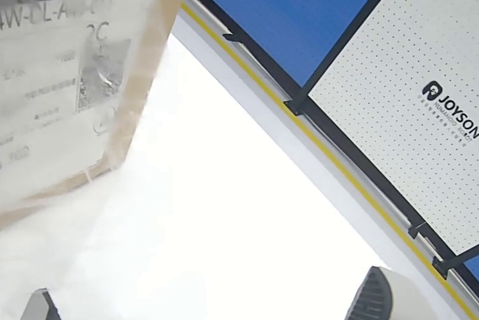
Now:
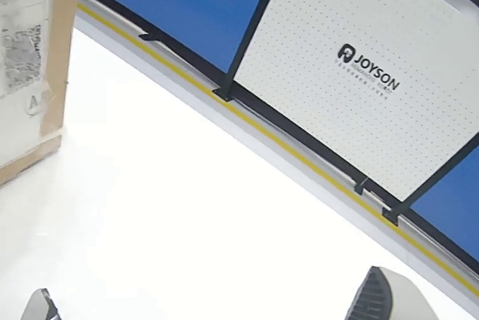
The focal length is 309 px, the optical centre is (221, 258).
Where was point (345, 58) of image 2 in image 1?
[430, 96]
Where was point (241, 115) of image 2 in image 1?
[308, 132]
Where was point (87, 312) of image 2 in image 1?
out of view
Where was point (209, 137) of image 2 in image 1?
[278, 170]
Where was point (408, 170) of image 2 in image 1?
[471, 224]
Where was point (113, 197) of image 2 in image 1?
[165, 229]
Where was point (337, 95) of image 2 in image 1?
[411, 131]
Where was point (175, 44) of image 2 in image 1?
[257, 48]
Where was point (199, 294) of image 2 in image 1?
out of view
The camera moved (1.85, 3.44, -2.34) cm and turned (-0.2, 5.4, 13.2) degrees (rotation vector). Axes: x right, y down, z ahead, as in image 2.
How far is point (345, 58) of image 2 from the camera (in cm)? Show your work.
Match in image 1: (430, 96)
Lens distortion: too large to triangulate
Depth by eye ≈ 141.4 cm
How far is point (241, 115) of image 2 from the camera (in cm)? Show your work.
Match in image 1: (308, 132)
Lens distortion: small
With the camera's turn undone = (308, 132) rotated by (0.2, -5.4, -13.2) degrees = (247, 120)
Shift in x = 247 - 241 = 6 px, too small to triangulate
Depth by eye ≈ 181.9 cm
